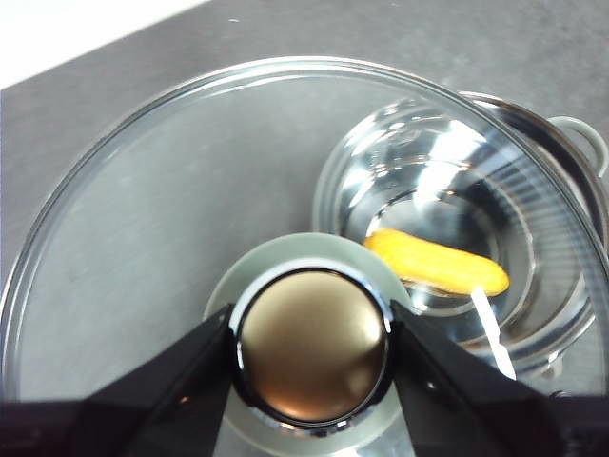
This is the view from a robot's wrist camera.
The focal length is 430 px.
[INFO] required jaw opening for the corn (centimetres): 3.9
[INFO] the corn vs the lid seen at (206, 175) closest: corn
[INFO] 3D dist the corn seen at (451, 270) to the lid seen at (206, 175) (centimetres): 30.4
